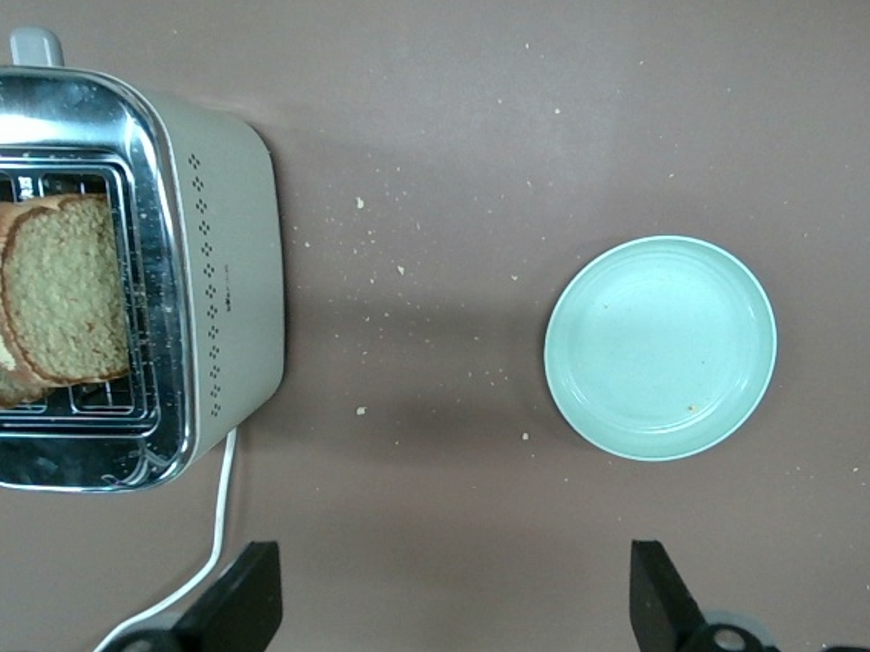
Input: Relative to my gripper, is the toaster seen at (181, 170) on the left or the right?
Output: Left.
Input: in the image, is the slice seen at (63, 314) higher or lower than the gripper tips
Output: Higher.
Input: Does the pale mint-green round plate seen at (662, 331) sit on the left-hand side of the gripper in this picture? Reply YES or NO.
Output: NO.
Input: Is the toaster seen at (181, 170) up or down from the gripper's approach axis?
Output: Up.
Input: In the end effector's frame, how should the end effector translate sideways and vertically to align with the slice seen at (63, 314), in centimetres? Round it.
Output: Left 23 centimetres, up 6 centimetres.
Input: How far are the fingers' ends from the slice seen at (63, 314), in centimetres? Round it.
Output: Around 28 centimetres.
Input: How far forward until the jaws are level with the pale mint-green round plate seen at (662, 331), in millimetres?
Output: Around 362 millimetres.
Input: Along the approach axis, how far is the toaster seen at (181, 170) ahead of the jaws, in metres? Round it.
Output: Around 0.19 metres.
